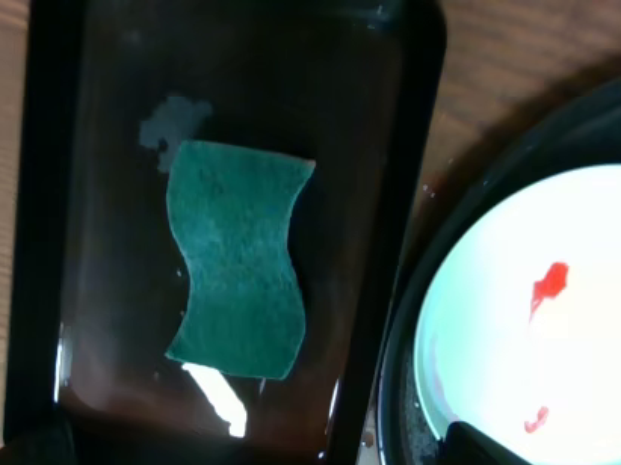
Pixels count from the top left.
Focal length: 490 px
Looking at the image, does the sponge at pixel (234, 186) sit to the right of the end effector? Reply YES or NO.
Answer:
NO
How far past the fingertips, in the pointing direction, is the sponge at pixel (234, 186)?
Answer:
The gripper's remaining advance to be level with the sponge at pixel (234, 186) is 15.9 cm.
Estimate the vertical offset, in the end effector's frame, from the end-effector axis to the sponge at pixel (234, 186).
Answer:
The up/down offset of the sponge at pixel (234, 186) from the tool axis, in the tool frame, is 0.6 cm up.
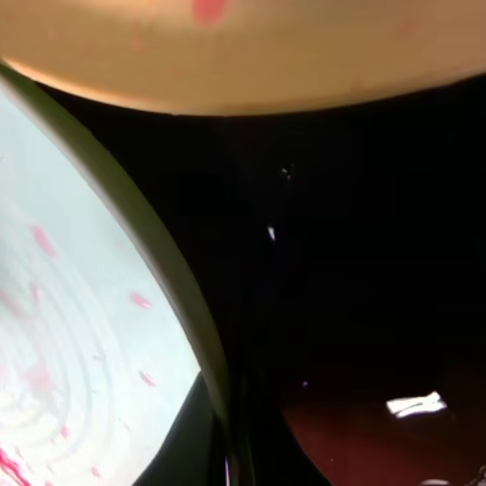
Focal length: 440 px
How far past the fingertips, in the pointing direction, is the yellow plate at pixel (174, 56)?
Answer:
The gripper's remaining advance to be level with the yellow plate at pixel (174, 56) is 1.1 cm.
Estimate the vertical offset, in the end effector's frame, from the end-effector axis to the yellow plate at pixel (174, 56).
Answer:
The up/down offset of the yellow plate at pixel (174, 56) from the tool axis, in the tool frame, is 6.9 cm up.
